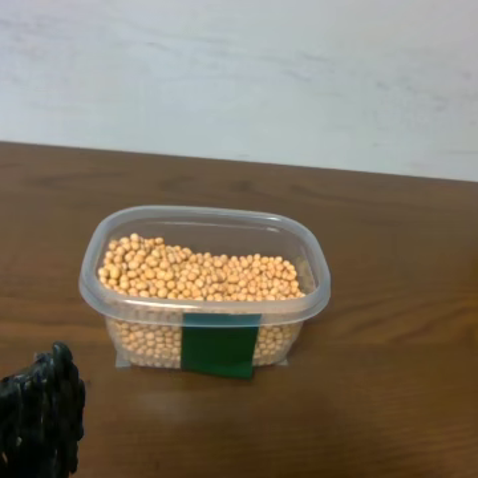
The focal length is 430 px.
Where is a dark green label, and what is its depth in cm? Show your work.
Pixel: (217, 353)
Endpoints: (181, 344), (253, 346)
Apparent span = √((253 - 181)² + (346 - 344)²) = 72 px
Physical span ≈ 4.5 cm
Depth = focal length · physical span / apparent span = 430 · 4.5 / 72 = 26.9 cm
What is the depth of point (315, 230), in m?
0.48
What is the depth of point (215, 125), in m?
0.58
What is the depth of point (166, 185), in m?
0.52
